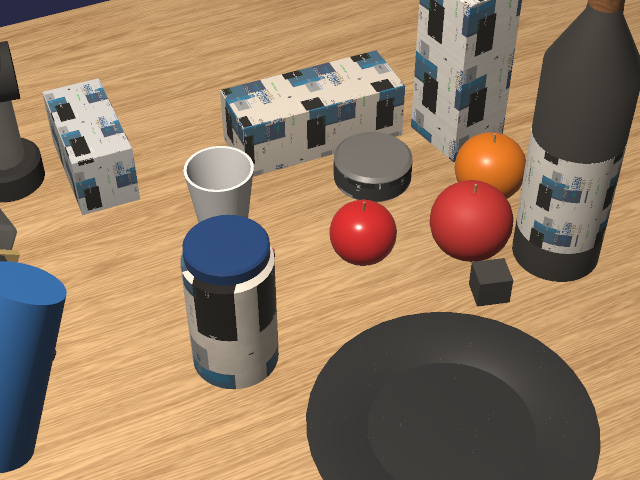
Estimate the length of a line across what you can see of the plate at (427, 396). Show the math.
Real size ≈ 24.9 cm
Edge pixels: (310, 396), (589, 396)
Size in pixels = 589 - 310 = 279 px
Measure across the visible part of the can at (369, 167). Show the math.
Real size ≈ 8.2 cm
Edge pixels: (334, 167), (411, 167)
Size in pixels = 411 - 334 = 77 px
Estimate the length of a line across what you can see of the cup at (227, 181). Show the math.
Real size ≈ 6.3 cm
Edge pixels: (188, 186), (252, 179)
Size in pixels = sqrt((252 - 188)^2 + (186 - 179)^2) = 64 px
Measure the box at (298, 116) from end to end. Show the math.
Real size ≈ 20.7 cm
Edge pixels: (224, 136), (404, 89)
Size in pixels = sqrt((404 - 224)^2 + (136 - 89)^2) = 186 px
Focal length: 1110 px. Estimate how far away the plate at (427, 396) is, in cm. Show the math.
Depth = focal length * real size / size in pixels = 1110 * 24.9 / 279 = 99.1 cm
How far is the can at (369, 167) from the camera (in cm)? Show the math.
Depth = focal length * real size / size in pixels = 1110 * 8.2 / 77 = 118.2 cm
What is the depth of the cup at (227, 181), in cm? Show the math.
Depth = focal length * real size / size in pixels = 1110 * 6.3 / 64 = 109.3 cm
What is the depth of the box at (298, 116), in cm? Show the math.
Depth = focal length * real size / size in pixels = 1110 * 20.7 / 186 = 123.5 cm
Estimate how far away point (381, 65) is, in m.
1.254
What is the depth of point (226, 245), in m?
0.933
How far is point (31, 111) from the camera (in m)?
1.311
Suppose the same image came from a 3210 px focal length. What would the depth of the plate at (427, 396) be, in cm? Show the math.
Depth = focal length * real size / size in pixels = 3210 * 24.9 / 279 = 286.5 cm
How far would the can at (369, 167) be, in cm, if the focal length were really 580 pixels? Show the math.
Depth = focal length * real size / size in pixels = 580 * 8.2 / 77 = 61.8 cm
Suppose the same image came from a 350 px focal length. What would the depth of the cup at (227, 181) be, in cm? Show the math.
Depth = focal length * real size / size in pixels = 350 * 6.3 / 64 = 34.5 cm
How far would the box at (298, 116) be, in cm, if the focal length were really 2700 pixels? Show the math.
Depth = focal length * real size / size in pixels = 2700 * 20.7 / 186 = 300.5 cm
